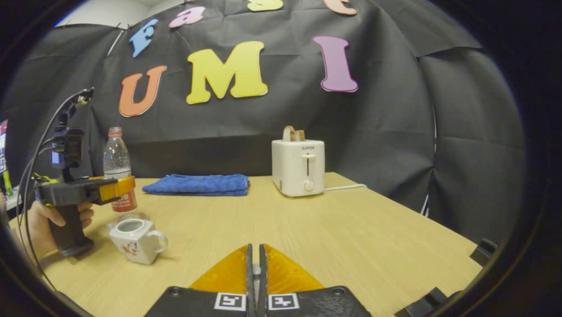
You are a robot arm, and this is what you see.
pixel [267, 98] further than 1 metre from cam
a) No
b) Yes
a

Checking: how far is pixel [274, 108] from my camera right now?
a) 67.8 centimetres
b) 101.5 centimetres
a

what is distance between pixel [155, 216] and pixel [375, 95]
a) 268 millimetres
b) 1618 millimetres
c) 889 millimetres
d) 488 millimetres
c

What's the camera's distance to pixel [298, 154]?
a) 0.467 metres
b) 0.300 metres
a

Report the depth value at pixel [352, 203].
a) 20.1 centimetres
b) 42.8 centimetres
b

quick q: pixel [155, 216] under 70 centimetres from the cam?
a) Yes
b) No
a

